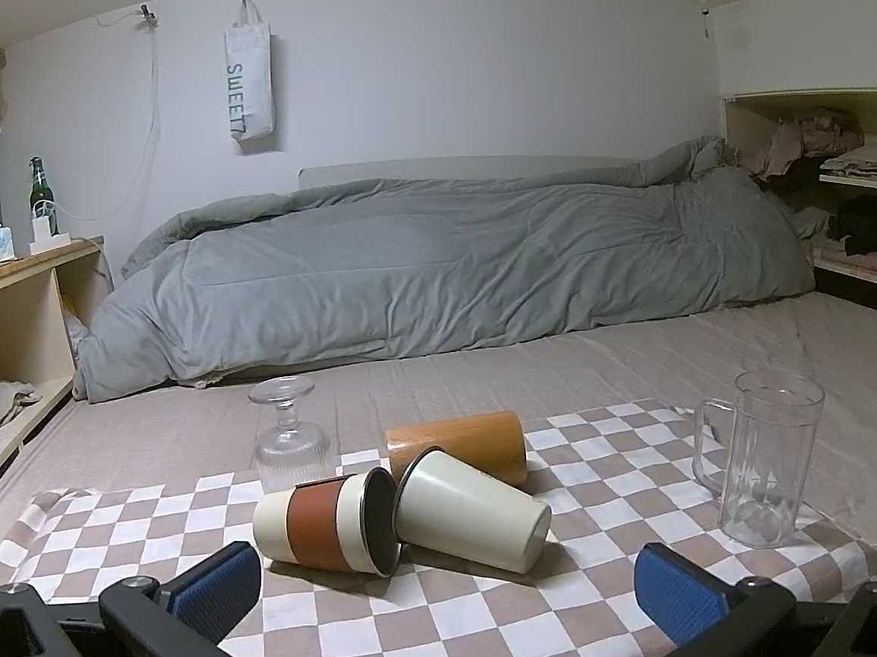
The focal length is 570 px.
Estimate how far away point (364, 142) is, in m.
1.377
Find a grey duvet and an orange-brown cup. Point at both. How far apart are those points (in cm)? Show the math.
Grey duvet: at (358, 270), depth ≈ 115.9 cm
Orange-brown cup: at (336, 523), depth ≈ 39.8 cm
Gap across the image ≈ 39.8 cm
Depth gap = 115.9 - 39.8 = 76.1 cm
Straight-line distance = √(gap across the image² + depth gap²) = √(39.8² + 76.1²) = 85.9 cm
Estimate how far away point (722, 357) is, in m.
1.032
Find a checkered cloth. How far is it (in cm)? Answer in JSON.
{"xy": [446, 630], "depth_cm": 37.2}
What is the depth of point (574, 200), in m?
1.394
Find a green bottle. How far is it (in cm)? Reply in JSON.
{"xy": [41, 195], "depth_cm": 112.4}
